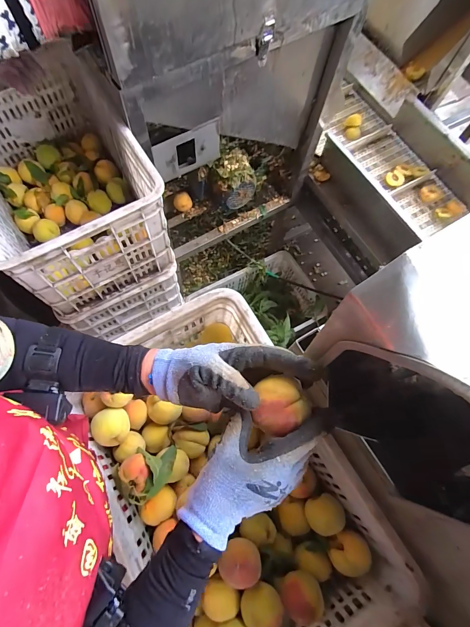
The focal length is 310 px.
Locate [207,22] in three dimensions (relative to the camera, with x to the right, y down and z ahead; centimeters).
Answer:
(-5.4, -50.3, 58.4)

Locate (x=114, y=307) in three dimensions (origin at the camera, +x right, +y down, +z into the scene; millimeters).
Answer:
(-351, -10, 854)

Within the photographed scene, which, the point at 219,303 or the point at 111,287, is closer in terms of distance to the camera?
the point at 219,303

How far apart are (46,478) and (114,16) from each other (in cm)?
64.1

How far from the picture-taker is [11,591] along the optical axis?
16.3 centimetres

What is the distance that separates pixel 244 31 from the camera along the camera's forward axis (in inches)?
25.27

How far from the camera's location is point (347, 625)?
0.396m

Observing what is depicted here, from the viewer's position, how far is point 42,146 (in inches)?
33.34

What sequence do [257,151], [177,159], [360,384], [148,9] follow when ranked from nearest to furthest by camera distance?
[360,384]
[148,9]
[177,159]
[257,151]

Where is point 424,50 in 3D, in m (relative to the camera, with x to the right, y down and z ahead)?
(0.678, -0.946, 1.280)

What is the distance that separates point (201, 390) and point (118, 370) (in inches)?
4.01

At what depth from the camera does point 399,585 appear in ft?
1.379

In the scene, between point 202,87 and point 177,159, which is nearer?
point 202,87

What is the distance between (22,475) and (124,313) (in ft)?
2.327

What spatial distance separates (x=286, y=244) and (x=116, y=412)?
144.9cm

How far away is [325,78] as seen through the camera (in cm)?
89.5

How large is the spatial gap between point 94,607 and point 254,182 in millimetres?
1206

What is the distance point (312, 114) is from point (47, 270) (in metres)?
0.885

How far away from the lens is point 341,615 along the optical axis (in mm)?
423

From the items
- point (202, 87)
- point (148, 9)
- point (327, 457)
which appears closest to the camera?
point (327, 457)

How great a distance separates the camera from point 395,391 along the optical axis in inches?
14.64

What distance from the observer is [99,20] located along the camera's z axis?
0.499 metres
